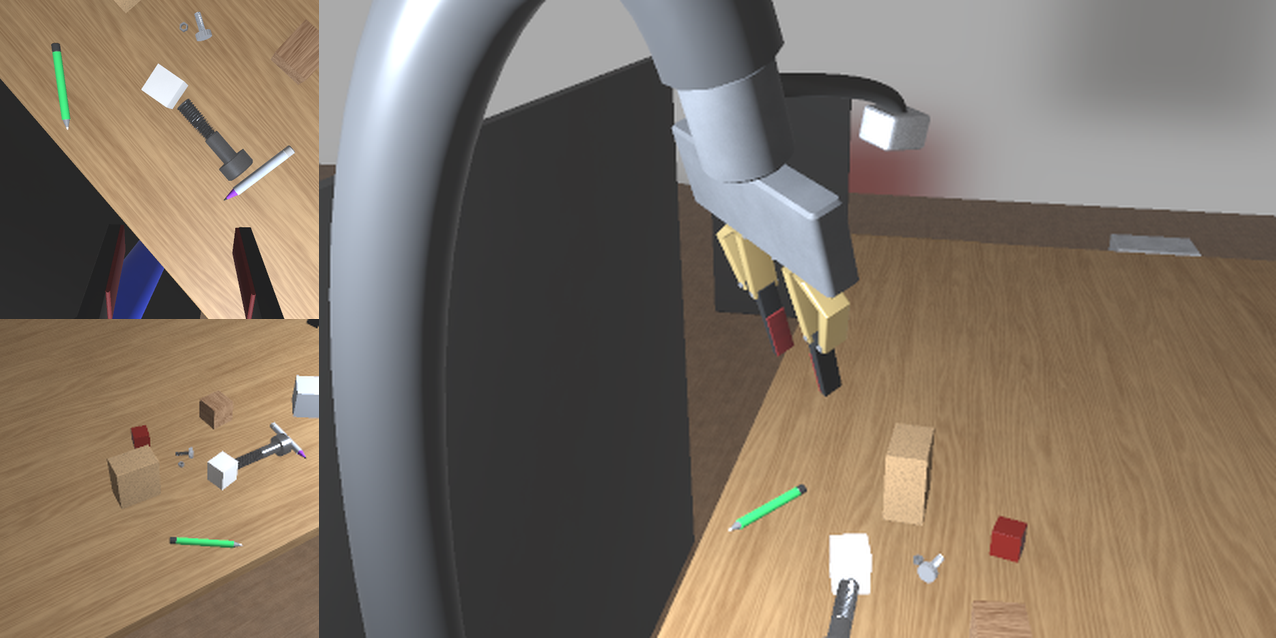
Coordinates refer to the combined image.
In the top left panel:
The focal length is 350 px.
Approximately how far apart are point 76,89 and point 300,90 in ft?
0.923

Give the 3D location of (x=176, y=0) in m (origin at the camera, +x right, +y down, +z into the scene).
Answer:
(0.021, -0.195, 0.432)

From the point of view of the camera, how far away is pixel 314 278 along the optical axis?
0.430m

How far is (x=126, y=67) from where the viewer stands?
45.2 cm

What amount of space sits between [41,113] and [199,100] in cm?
21.1

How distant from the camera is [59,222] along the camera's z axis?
1.025 meters

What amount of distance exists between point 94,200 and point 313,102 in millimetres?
1004

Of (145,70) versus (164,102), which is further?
(145,70)

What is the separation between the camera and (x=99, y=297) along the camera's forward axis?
0.414 feet

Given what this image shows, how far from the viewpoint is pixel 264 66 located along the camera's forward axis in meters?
0.419

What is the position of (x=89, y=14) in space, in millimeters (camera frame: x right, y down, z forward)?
(-89, -185, 455)

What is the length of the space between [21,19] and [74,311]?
0.632 meters

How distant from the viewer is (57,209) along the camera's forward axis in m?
1.063

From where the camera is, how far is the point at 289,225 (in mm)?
430

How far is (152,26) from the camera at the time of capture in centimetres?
44.1
